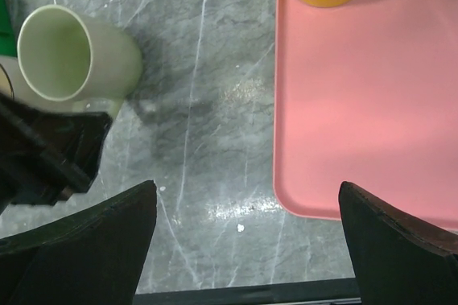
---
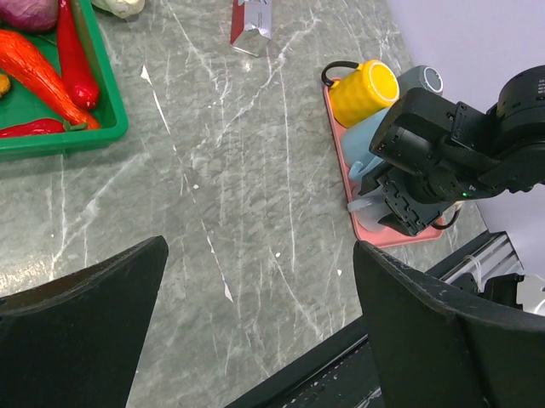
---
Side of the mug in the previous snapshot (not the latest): left.
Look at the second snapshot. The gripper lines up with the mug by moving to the right.
